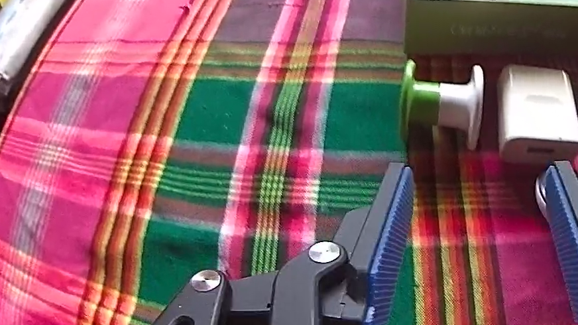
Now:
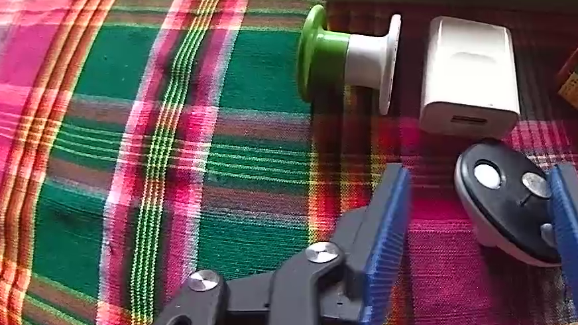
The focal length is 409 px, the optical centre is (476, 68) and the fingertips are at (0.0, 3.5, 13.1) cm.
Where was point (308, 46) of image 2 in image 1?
[408, 96]
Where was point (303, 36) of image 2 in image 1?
[403, 89]
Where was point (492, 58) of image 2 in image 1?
[556, 98]
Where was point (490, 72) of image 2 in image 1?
[556, 110]
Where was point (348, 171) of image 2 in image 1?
[443, 198]
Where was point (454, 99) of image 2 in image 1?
[529, 135]
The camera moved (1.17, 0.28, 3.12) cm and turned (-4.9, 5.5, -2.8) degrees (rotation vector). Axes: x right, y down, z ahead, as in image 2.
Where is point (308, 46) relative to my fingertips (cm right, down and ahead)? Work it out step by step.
Match in image 1: (408, 96)
Lens distortion: too large to triangulate
Estimated depth ≈ 12.0 cm
Right of the camera ≈ -5.2 cm
Down from the camera ≈ -0.7 cm
From the fingertips = (right, down, depth) - fingertips = (-5.2, -0.7, 12.0) - (0.0, 3.5, 13.1) = (-5.2, -4.2, -1.1) cm
If I closed now, would that point be between the fingertips? no
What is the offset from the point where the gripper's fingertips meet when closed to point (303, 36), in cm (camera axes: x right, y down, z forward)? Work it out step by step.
Match in image 1: (403, 89)
Lens distortion: too large to triangulate
Estimated depth ≈ 11.9 cm
Right of the camera ≈ -5.4 cm
Down from the camera ≈ -1.0 cm
From the fingertips = (right, down, depth) - fingertips = (-5.4, -1.0, 11.9) - (0.0, 3.5, 13.1) = (-5.4, -4.5, -1.2) cm
If I closed now, would that point be between the fingertips? no
